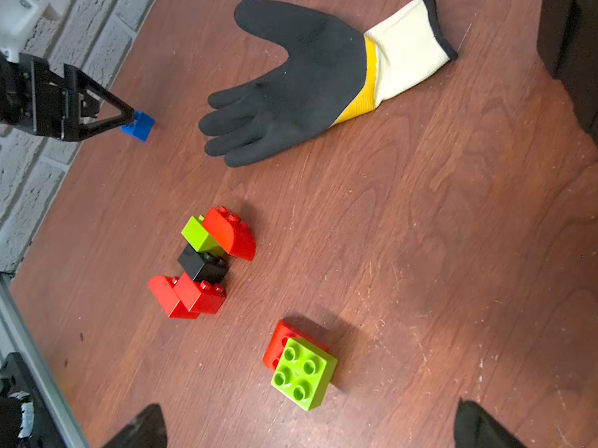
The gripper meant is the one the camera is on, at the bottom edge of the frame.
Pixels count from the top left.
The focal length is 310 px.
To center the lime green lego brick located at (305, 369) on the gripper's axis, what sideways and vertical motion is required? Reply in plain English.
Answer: Move the gripper 6 millimeters to the left and 67 millimeters down.
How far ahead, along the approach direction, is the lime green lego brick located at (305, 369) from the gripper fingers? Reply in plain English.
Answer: It's 81 millimeters.
